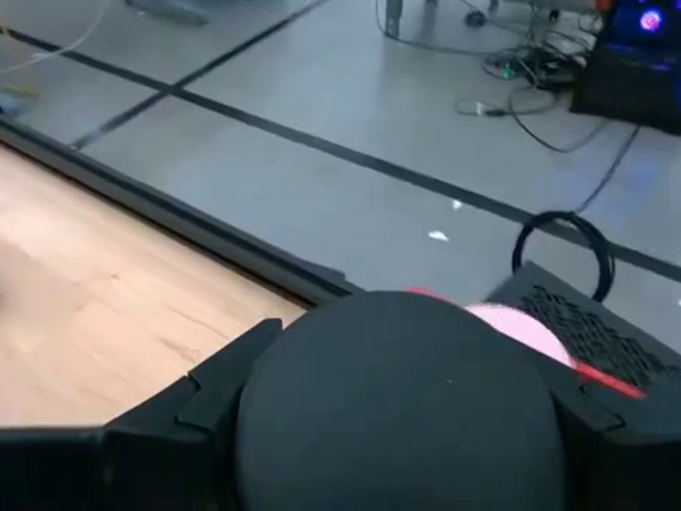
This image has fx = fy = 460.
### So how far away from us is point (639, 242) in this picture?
Roughly 146cm

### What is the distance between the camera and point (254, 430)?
Roughly 6cm

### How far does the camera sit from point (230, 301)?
Roughly 28cm

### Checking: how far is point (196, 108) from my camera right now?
Roughly 201cm

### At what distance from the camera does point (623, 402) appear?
Roughly 7cm

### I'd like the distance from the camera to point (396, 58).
Roughly 230cm

